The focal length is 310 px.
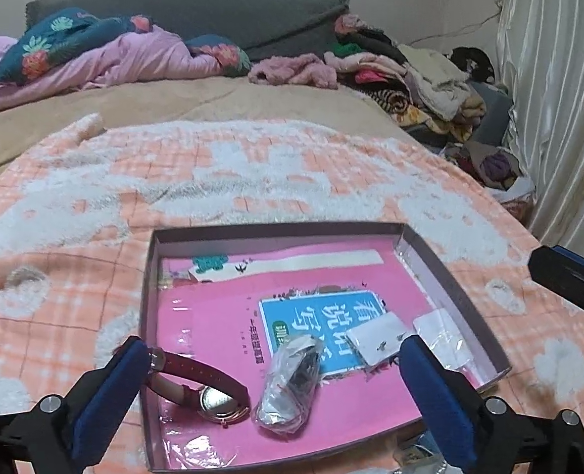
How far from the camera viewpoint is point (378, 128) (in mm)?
912

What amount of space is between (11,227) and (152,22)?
1636 millimetres

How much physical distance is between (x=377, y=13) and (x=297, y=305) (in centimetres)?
225.3

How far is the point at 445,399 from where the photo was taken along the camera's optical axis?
2.88 inches

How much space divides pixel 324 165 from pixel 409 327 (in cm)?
37.4

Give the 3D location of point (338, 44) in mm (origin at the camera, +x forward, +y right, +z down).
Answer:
(1677, 310, -1213)

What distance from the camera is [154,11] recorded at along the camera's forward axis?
4.529 feet

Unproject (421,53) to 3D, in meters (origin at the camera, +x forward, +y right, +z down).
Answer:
(1.610, 0.836, -1.176)

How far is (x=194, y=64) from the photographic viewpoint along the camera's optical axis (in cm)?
118.9

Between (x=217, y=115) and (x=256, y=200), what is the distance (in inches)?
17.89

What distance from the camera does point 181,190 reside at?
412 millimetres

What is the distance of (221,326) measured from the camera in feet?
0.826

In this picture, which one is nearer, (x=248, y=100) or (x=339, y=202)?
(x=339, y=202)

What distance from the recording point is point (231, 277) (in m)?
0.301

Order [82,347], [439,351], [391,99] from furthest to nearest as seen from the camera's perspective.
[391,99] > [439,351] > [82,347]

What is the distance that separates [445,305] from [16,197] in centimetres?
62.3

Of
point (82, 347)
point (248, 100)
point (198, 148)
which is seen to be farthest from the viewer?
point (248, 100)

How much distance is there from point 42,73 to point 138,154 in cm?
101.1

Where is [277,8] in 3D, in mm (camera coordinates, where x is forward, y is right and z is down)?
(1564, -62, -1434)

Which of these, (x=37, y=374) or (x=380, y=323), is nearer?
(x=37, y=374)

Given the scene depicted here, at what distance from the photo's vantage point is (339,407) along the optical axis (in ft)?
0.692

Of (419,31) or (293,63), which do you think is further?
(419,31)

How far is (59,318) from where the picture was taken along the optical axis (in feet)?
0.712
